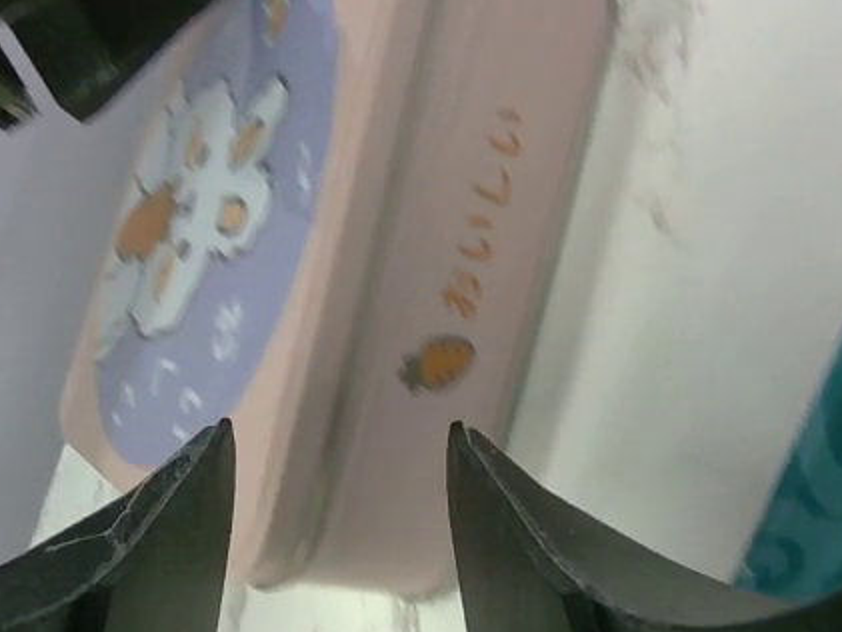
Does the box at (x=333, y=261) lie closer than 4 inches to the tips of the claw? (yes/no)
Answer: Yes
